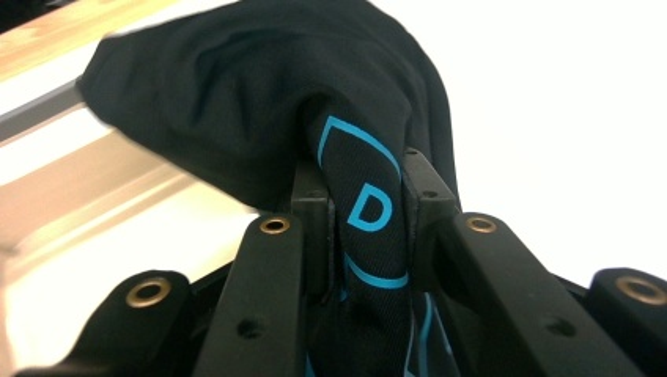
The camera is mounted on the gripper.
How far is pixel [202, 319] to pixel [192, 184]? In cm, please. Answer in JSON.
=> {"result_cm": 20}
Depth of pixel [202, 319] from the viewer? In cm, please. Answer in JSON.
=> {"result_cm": 7}
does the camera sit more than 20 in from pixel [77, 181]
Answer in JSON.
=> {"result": false}
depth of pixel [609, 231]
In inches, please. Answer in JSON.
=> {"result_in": 8}
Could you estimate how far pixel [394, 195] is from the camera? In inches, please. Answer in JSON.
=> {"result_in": 3}
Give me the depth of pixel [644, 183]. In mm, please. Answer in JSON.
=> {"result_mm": 221}
